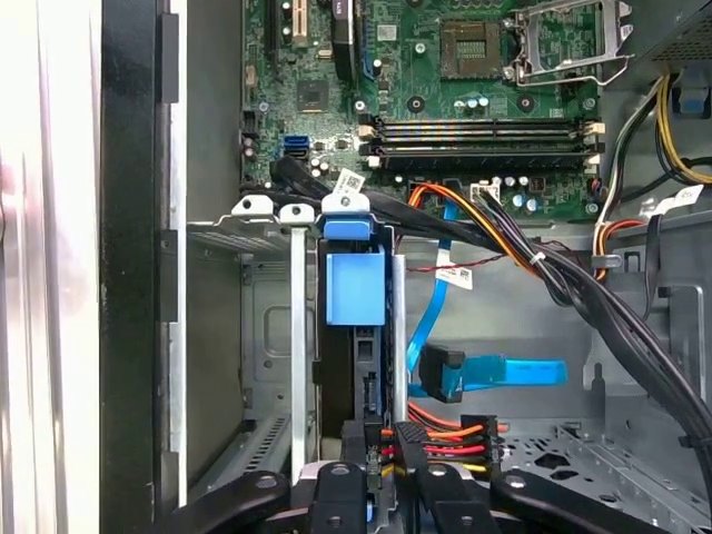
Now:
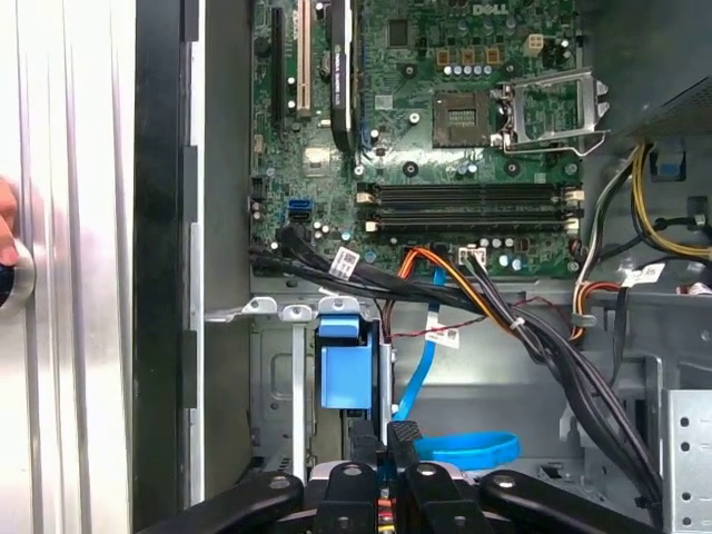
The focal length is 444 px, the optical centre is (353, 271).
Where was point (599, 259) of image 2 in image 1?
[619, 201]
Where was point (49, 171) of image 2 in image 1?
[19, 111]
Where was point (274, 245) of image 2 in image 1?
[268, 184]
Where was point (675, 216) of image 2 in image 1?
[700, 155]
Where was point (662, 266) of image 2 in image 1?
[700, 187]
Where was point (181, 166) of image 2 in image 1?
[160, 35]
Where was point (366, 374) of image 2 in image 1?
[379, 284]
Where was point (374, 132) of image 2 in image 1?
[377, 62]
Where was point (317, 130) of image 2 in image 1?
[314, 62]
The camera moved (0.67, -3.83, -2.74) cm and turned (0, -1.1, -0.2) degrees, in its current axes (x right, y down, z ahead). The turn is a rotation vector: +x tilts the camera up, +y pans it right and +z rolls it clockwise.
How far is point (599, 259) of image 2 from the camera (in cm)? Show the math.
Same point in image 1: (619, 201)
Lens distortion: small
With the camera's turn undone = (619, 201) rotated by (0, 1.1, 0.2) degrees = (631, 201)
Disparity in y = 201 - 259 = -58 px
Pixels from centre = 201 - 271 = -70 px
Depth = (focal length * move down - pixels from centre * move ahead) / disparity = (444 * (-3.83) - (-70) * (-2.74)) / (-58) = (-1700.52 - 191.8) / (-58) = -1892.32 / (-58) = 32.6 cm
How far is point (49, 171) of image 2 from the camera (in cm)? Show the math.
Same point in image 1: (19, 111)
Lens distortion: small
With the camera's turn undone = (19, 111) rotated by (0, 1.1, 0.2) degrees = (33, 112)
Disparity in y = 112 - 171 = -59 px
Pixels from centre = 112 - 271 = -159 px
Depth = (focal length * move down - pixels from centre * move ahead) / disparity = (444 * (-3.83) - (-159) * (-2.74)) / (-59) = (-1700.52 - 435.66) / (-59) = -2136.18 / (-59) = 36.2 cm
